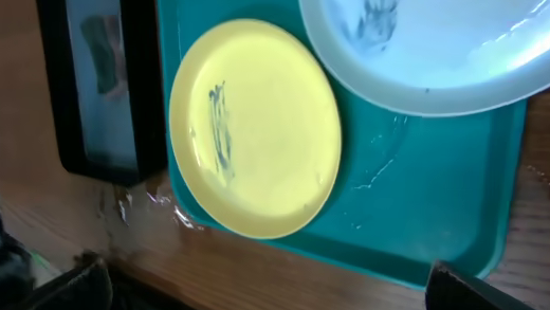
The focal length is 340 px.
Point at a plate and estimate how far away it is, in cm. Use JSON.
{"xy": [254, 121], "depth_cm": 30.6}
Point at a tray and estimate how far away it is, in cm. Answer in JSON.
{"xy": [416, 211], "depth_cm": 23.7}
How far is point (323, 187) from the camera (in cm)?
27.2
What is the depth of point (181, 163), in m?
0.356
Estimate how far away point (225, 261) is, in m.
0.365
